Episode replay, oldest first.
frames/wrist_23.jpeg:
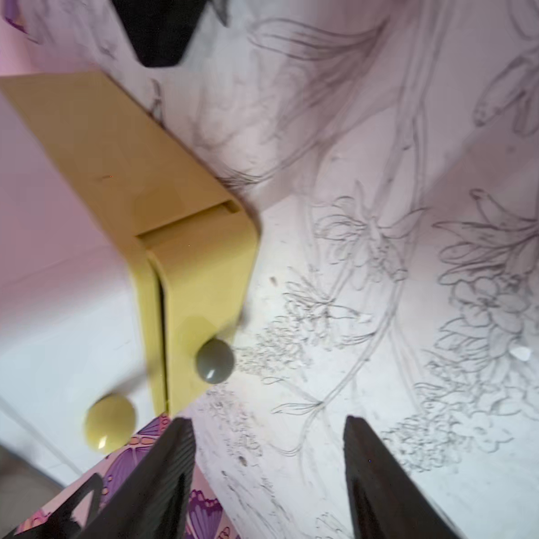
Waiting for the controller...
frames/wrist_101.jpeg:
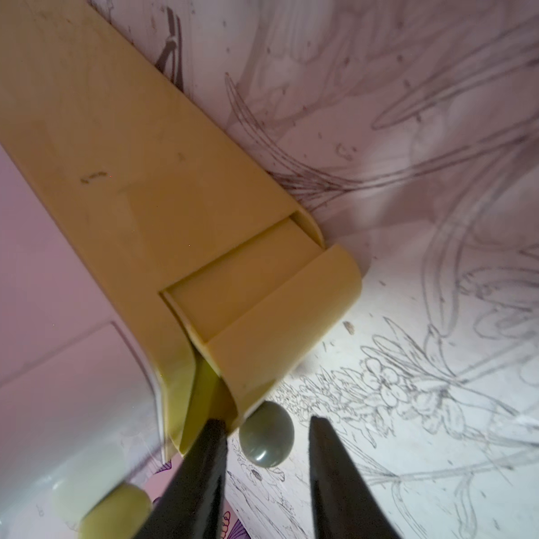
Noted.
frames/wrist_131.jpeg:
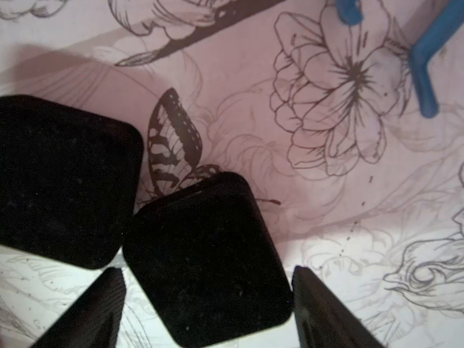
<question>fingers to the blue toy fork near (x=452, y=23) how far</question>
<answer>approximately 11.9 centimetres</answer>
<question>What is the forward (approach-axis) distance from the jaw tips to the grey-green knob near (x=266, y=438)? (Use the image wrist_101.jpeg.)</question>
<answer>approximately 3.0 centimetres</answer>
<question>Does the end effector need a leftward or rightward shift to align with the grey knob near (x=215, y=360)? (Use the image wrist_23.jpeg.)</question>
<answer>left</answer>
